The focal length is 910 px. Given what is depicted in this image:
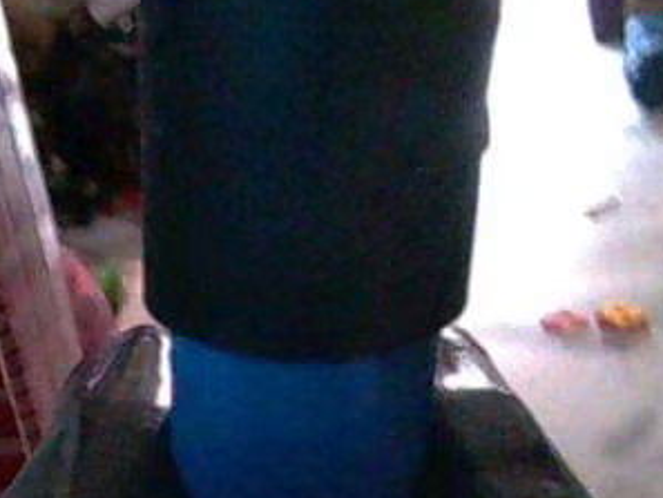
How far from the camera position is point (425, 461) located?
0.07m

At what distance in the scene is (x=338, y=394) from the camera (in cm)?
6.3

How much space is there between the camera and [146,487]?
0.07m

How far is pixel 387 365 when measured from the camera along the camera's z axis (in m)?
0.06

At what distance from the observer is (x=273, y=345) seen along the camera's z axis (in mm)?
61

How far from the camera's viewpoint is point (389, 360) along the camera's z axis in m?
0.06

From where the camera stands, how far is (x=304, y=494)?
0.07 meters

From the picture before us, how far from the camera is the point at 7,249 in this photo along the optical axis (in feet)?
2.21

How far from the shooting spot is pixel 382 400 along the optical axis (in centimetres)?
6.5
